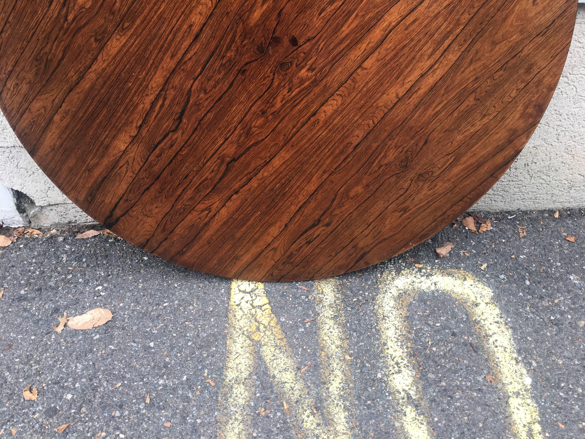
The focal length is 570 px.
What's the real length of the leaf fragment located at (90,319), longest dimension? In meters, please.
0.086 m
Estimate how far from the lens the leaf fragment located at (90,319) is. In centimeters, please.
107.2 cm
